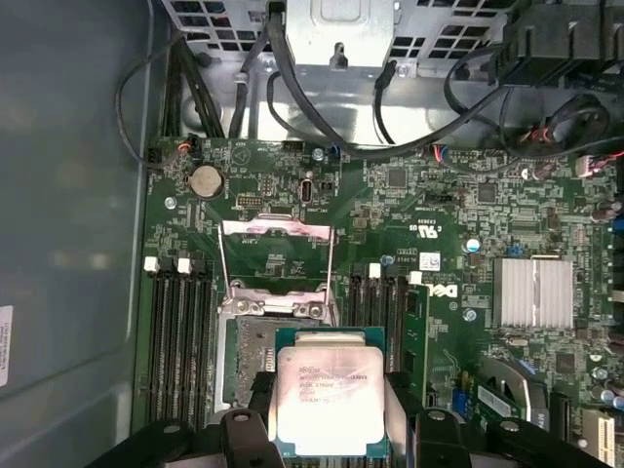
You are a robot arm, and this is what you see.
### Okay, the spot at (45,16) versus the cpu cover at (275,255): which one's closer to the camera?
the spot at (45,16)

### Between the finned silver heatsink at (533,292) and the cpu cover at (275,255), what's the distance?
16.0 centimetres

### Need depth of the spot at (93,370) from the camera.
20.3 centimetres

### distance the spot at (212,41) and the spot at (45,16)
11.5 centimetres

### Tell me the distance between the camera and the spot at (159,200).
25.1 centimetres

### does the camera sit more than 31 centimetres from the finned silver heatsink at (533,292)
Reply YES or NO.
NO

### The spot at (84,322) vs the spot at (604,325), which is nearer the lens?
the spot at (84,322)

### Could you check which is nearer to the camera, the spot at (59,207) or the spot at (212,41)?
the spot at (59,207)

